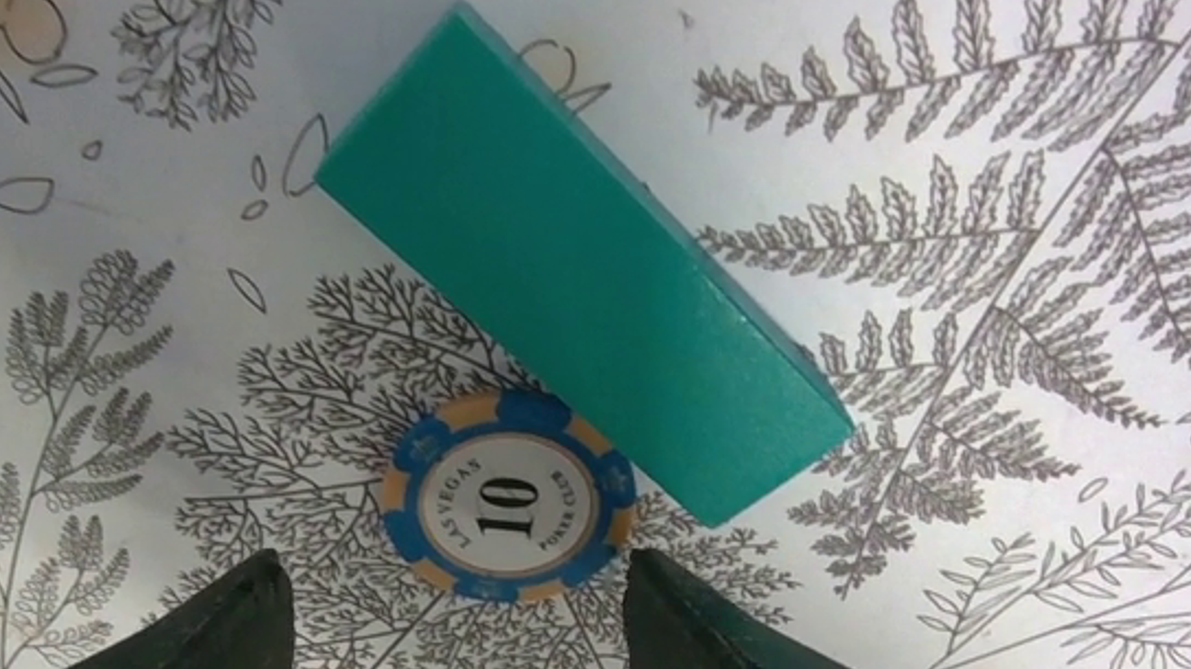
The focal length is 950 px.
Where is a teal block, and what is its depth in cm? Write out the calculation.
Position in the image: (470, 172)
Edge pixels: (515, 357), (663, 209)
Apparent size = sqrt((663 - 515)**2 + (357 - 209)**2) = 209 px
True size ~ 2.6 cm
Distance from the camera = focal length * true size / apparent size = 950 * 2.6 / 209 = 11.8 cm
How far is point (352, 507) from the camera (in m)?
0.154
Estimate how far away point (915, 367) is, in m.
0.137
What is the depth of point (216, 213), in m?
0.127
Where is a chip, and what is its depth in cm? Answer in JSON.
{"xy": [509, 483], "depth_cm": 14.7}
